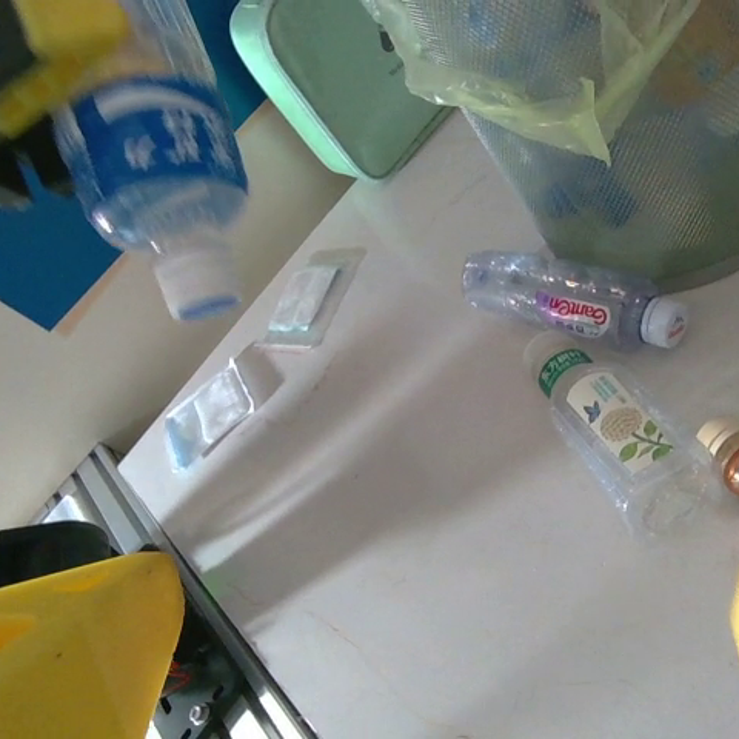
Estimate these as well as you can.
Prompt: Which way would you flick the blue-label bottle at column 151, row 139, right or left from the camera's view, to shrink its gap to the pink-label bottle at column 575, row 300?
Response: Right

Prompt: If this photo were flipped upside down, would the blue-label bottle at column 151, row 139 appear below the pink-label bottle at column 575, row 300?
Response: Yes

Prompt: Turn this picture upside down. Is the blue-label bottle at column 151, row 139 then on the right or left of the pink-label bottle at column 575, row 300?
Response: Right

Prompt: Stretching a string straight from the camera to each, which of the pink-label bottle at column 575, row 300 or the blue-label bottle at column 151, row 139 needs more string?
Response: The pink-label bottle

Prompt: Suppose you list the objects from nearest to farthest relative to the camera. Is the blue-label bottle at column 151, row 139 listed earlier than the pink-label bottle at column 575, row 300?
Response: Yes

